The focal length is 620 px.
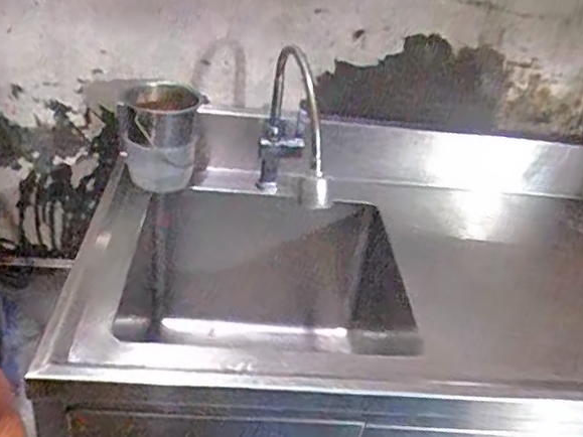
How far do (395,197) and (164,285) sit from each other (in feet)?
1.55

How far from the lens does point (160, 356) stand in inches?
28.99

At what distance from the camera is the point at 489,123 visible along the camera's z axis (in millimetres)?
1256

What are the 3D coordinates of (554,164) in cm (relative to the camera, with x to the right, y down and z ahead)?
(48.2, -9.9, 114.9)

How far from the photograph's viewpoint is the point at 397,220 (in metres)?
1.27

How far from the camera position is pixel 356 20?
1047 mm

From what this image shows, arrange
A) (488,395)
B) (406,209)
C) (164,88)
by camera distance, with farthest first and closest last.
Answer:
(406,209) → (164,88) → (488,395)

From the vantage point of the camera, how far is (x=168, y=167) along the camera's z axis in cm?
106.3

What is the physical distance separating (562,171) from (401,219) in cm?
31.0

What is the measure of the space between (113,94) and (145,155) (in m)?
0.13

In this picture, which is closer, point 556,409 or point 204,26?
point 556,409

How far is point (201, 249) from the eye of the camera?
3.737ft

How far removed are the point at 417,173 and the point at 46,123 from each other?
69.7 centimetres

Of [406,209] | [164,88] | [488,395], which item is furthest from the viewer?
[406,209]

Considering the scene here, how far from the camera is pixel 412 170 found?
116.9 cm

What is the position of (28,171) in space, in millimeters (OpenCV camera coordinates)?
(-507, -90, 1193)

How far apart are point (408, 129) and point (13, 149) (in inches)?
29.01

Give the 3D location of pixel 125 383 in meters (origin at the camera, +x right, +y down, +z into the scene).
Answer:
(-0.188, 0.187, 0.702)

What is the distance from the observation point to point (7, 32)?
108.7 centimetres

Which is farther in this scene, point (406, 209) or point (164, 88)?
point (406, 209)

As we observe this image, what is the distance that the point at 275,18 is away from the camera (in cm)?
105.9

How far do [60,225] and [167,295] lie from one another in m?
0.27

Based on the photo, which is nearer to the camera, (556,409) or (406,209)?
(556,409)
